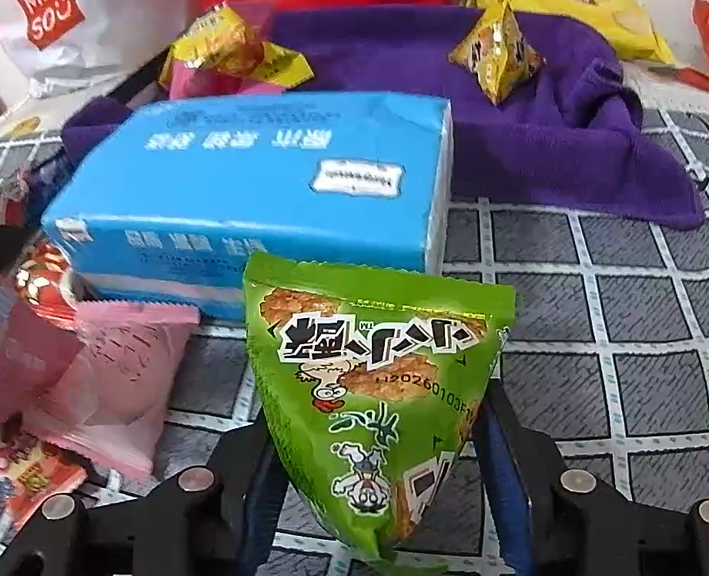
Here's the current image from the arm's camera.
Calculate the distance from point (521, 152) to point (9, 287).
A) 175.1 cm B) 85.3 cm C) 20.3 cm D) 41.6 cm
Answer: C
Depth estimate for the green triangular snack packet seen at (371, 385), please.
A) 8.4 cm B) 16.0 cm
Answer: A
What's the range from the camera to the blue tissue pack seen at (255, 192)?
A) 14.6 cm B) 9.5 cm
Answer: A
Depth of point (37, 463) minus depth of point (295, 333)?
A) 6.5 cm B) 4.5 cm
Answer: B
What depth does the camera see point (9, 287) at?
A) 6.8 cm B) 19.9 cm C) 11.6 cm D) 34.1 cm
Answer: C
